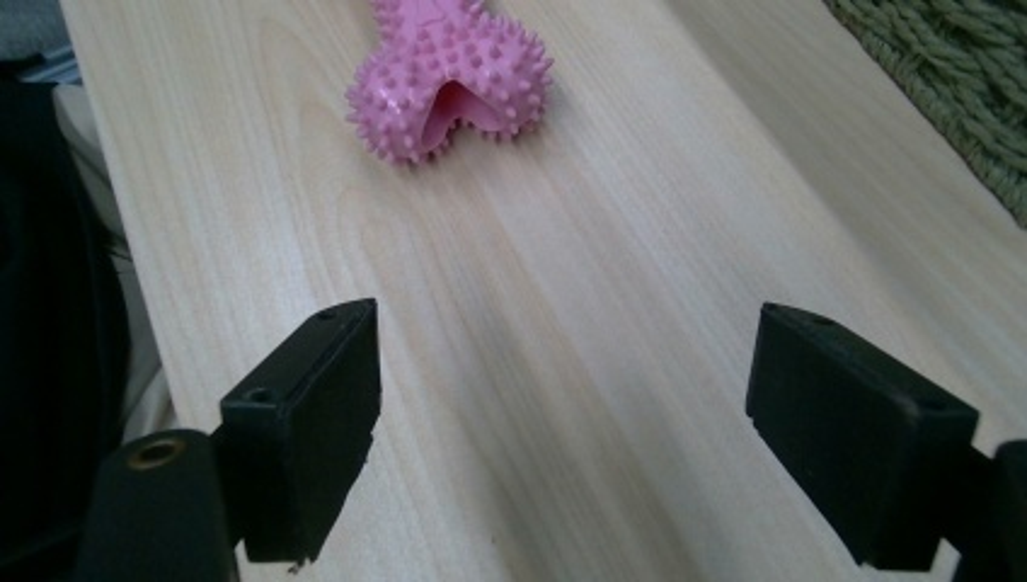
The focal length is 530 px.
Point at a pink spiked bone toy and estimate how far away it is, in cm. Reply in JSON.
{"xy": [459, 66], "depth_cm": 14.2}
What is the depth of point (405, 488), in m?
0.136
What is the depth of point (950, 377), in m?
0.132
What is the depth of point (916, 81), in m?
0.151
